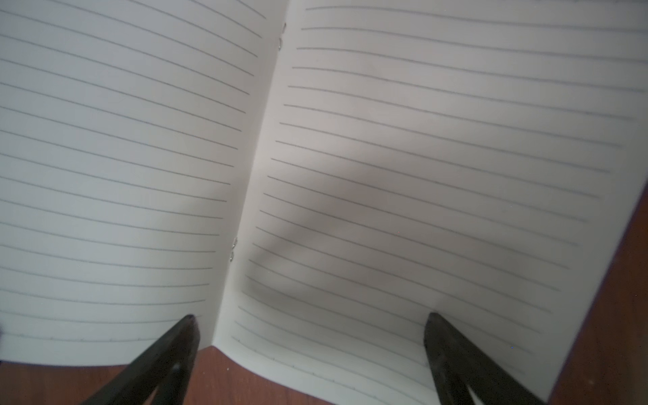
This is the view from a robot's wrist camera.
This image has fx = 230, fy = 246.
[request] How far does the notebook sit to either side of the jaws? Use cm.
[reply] Left: 0.4cm.
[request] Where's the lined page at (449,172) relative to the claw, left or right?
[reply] Right.
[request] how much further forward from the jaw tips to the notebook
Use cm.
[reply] 4.0cm.
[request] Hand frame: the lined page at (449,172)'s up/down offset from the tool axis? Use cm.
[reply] Up: 5.7cm.
